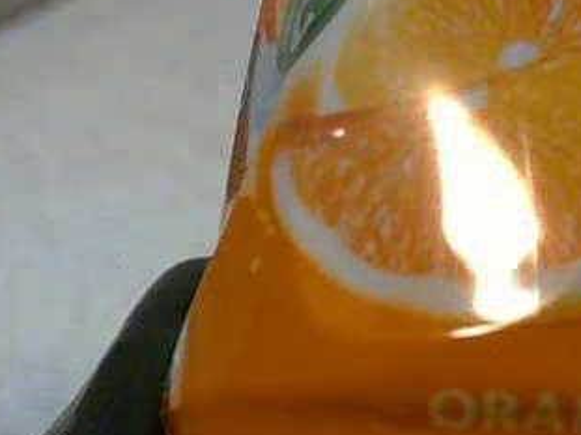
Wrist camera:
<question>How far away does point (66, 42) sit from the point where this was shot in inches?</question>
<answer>38.0 inches</answer>
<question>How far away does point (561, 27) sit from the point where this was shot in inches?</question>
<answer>2.5 inches</answer>
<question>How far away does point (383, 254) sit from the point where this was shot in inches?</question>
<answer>2.4 inches</answer>
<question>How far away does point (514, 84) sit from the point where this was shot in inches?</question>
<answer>2.4 inches</answer>
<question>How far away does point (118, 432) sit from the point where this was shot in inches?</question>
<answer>2.5 inches</answer>
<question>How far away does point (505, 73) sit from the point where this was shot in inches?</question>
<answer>2.4 inches</answer>
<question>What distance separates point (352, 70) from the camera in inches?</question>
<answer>2.6 inches</answer>
